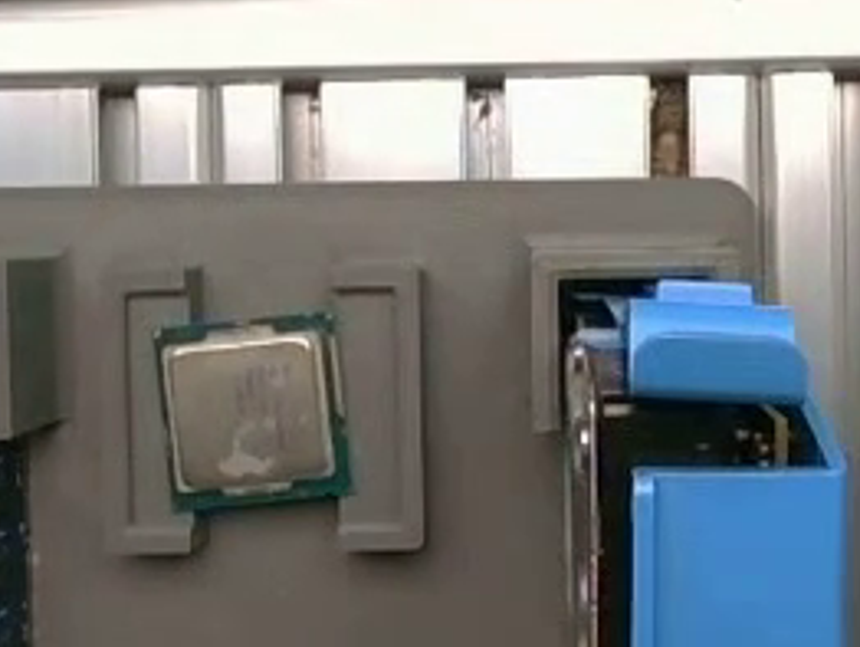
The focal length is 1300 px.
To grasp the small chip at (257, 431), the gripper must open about 3.4 cm.
